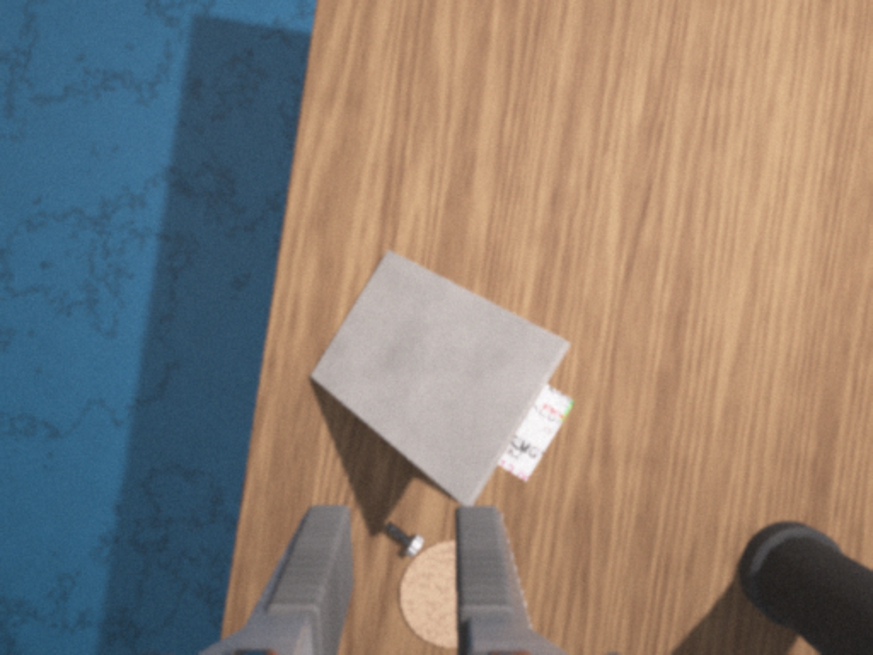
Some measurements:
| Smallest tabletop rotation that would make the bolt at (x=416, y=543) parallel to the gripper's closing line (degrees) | 38 deg |
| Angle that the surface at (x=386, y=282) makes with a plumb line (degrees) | 49 deg |
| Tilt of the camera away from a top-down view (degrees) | 2 deg |
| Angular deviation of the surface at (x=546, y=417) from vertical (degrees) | 90 deg |
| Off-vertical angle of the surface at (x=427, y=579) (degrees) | 90 deg |
